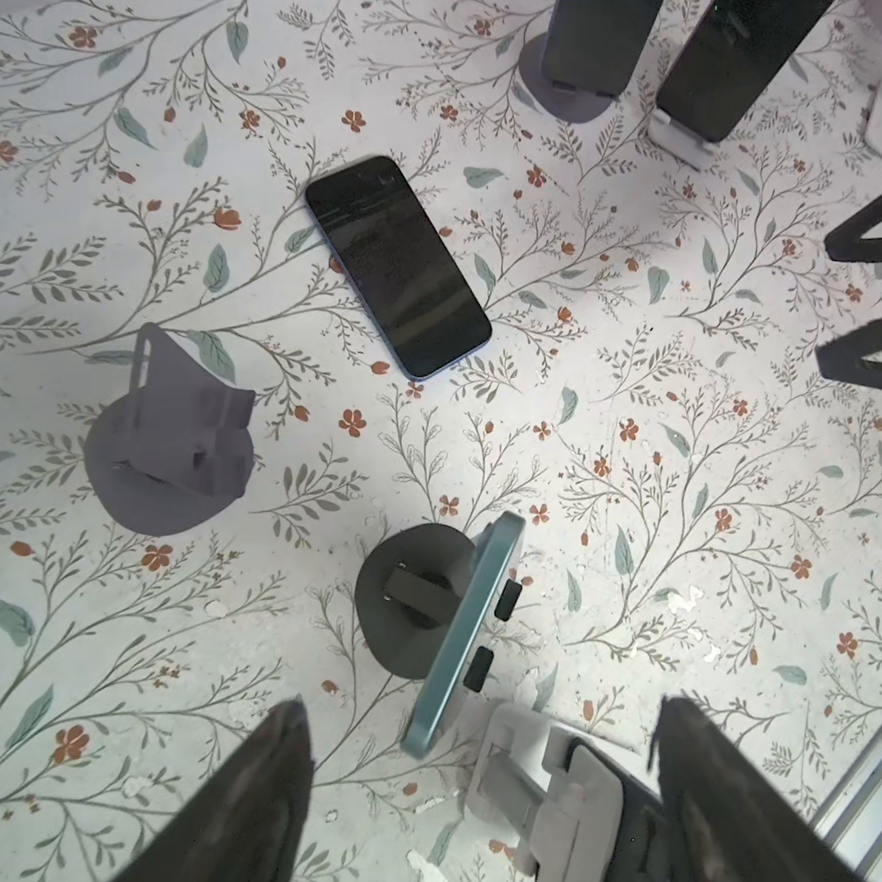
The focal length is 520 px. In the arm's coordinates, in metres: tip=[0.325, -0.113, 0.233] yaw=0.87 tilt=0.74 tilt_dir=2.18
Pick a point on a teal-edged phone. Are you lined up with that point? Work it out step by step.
Teal-edged phone: pixel (464, 618)
Spot straight below the gripper: (443, 681)
Offset right in the picture ~ 0.006 m
Offset up in the picture ~ 0.014 m
Picture right, in the arm's axes = (cos(yaw), sin(yaw)) = (cos(0.87), sin(0.87)) = (0.645, 0.764)
Picture up, in the arm's axes = (-sin(yaw), cos(yaw)) = (-0.764, 0.645)
Move = offset right * picture right + offset up * picture up = 0.006 * (0.645, 0.764) + 0.014 * (-0.764, 0.645) = (-0.007, 0.014) m
Target = tip + move = (0.325, -0.113) + (-0.007, 0.014) = (0.318, -0.099) m
Distance to move = sqrt((-0.007)**2 + 0.014**2) = 0.016 m
Lined up (within 0.02 m)? 0.016 < 0.02, so yes
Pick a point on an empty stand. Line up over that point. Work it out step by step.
Empty stand: pixel (167, 441)
Spot straight below the gripper: (443, 681)
Offset right in the picture ~ -0.107 m
Offset up in the picture ~ 0.081 m
Picture right, in the arm's axes = (cos(yaw), sin(yaw)) = (cos(0.87), sin(0.87)) = (0.645, 0.764)
Picture up, in the arm's axes = (-sin(yaw), cos(yaw)) = (-0.764, 0.645)
Move = offset right * picture right + offset up * picture up = -0.107 * (0.645, 0.764) + 0.081 * (-0.764, 0.645) = (-0.131, -0.030) m
Target = tip + move = (0.325, -0.113) + (-0.131, -0.030) = (0.194, -0.143) m
Distance to move = sqrt((-0.131)**2 + (-0.030)**2) = 0.134 m
Lined up already (within 0.02 m)? 0.134 >= 0.02, so no
